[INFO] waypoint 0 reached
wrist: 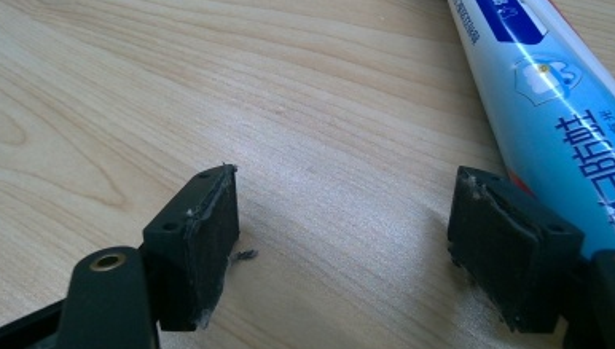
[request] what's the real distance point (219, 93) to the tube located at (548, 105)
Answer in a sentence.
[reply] The segment joining point (219, 93) and the tube located at (548, 105) has a length of 10.8cm.
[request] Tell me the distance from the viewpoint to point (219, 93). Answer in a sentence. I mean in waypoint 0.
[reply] The depth at point (219, 93) is 13.6cm.
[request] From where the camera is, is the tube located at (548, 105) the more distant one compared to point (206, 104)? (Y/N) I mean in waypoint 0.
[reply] N
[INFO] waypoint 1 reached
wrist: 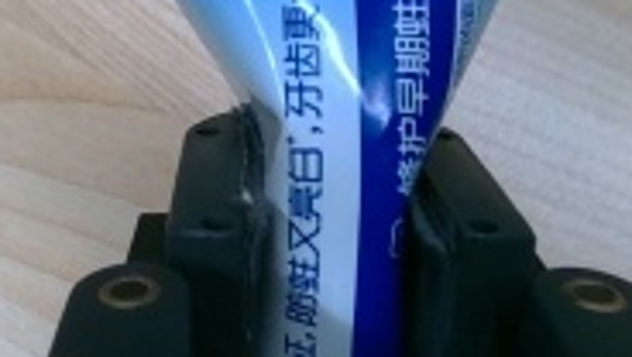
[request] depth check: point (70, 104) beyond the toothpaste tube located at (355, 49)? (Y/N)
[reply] Y
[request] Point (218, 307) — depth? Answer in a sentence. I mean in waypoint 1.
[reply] The z-distance from the camera to point (218, 307) is 7.7cm.
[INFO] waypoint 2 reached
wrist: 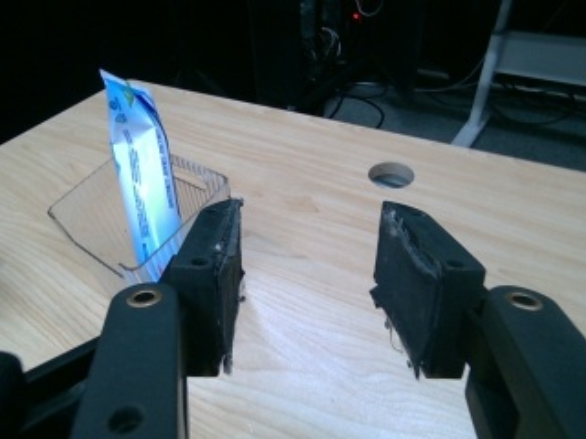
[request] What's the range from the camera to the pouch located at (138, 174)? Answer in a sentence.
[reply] The range from the camera to the pouch located at (138, 174) is 29.1cm.
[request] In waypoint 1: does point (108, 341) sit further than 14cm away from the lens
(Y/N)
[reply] N
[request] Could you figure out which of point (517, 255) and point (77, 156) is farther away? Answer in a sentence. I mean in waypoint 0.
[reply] Comparing point (77, 156) and point (517, 255), the more distant object is point (77, 156).
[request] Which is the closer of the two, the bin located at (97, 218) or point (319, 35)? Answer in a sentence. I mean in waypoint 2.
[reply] Between the bin located at (97, 218) and point (319, 35), the one more in the foreground is the bin located at (97, 218).
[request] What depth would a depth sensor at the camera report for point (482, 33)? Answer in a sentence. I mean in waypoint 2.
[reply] Judging by eye, point (482, 33) is 174.4cm from the camera.
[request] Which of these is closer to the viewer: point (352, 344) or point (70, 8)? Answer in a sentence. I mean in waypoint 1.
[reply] Of point (352, 344) and point (70, 8), nearest the camera position is point (352, 344).
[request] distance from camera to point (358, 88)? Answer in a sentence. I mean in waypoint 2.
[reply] The distance from the camera to point (358, 88) is 200.1cm.
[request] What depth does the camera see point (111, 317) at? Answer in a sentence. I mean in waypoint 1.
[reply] Point (111, 317) has a depth from the camera of 6.7cm.
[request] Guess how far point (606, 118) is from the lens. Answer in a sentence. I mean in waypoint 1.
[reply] Point (606, 118) appears at a camera distance of 17.5cm.
